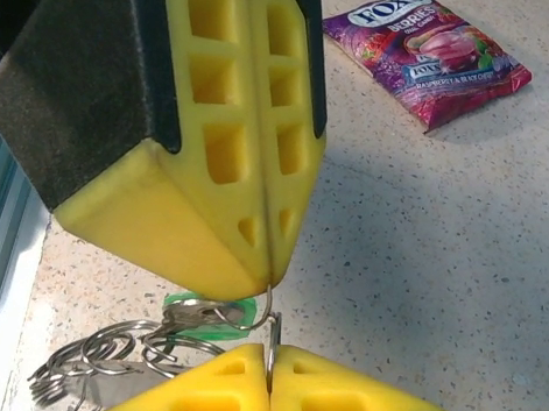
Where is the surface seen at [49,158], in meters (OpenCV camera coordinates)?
(-0.040, -0.008, 0.081)

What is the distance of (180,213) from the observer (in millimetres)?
72

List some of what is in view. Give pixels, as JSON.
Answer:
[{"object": "keys", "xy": [202, 318]}]

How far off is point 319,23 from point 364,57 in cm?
31.8

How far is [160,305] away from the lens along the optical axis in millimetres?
265

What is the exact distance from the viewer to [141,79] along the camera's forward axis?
63 millimetres

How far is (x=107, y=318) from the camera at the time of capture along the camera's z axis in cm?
25.7

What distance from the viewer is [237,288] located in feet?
0.288

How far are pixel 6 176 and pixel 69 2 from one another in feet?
0.951

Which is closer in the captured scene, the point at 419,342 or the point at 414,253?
the point at 419,342

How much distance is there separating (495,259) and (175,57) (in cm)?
29.9

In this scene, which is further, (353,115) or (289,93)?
(353,115)

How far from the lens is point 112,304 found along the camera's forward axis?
26.2 centimetres

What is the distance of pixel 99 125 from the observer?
7.0 cm

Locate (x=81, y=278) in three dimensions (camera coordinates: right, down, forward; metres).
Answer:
(-0.115, 0.044, 0.269)

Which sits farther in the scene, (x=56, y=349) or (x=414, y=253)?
(x=414, y=253)

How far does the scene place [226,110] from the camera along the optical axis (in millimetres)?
76
